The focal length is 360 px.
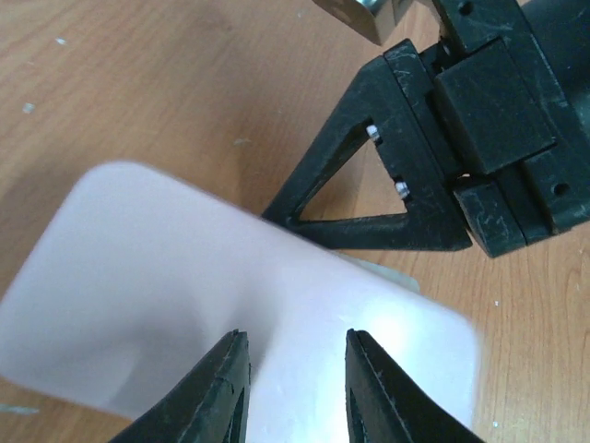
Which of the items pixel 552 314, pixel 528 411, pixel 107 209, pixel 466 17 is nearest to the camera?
pixel 466 17

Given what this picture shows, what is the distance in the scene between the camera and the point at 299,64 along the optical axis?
0.20 m

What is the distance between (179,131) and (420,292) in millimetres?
144

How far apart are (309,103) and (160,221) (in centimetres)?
11.9

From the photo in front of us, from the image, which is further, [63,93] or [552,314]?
[552,314]

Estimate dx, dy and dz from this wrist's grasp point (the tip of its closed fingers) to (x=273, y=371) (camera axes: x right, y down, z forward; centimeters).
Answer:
(-0.7, 1.2, 1.7)

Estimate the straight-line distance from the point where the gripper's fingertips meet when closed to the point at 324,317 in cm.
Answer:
2.9

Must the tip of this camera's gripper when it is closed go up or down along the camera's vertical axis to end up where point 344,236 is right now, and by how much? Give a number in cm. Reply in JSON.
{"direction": "up", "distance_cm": 2.9}

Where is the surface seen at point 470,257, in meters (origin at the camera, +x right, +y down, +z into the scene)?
(0.106, 0.020, 0.213)

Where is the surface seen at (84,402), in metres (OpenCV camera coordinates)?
(-0.055, 0.047, 0.094)

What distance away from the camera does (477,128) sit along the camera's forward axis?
0.09 meters

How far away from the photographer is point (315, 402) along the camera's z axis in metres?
0.11

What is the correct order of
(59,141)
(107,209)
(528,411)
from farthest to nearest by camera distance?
(528,411) → (59,141) → (107,209)

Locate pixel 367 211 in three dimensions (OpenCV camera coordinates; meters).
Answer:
(0.040, -0.006, 0.191)

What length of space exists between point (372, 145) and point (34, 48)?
0.17 m

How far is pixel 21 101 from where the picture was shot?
138mm

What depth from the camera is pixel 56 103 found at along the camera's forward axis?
14.3 cm

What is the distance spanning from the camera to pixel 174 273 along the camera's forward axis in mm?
109

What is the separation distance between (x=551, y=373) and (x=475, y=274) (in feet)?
0.24

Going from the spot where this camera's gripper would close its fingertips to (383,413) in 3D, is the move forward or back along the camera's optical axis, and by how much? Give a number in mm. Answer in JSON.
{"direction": "back", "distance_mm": 34}

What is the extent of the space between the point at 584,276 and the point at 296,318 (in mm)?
248

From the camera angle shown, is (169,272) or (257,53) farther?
(257,53)

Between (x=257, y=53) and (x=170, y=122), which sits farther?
(x=257, y=53)

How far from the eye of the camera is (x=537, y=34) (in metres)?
0.09

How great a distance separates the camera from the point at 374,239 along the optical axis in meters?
0.13

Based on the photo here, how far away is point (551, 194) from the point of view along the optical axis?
8.1 centimetres

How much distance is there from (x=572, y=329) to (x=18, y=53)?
0.33 metres
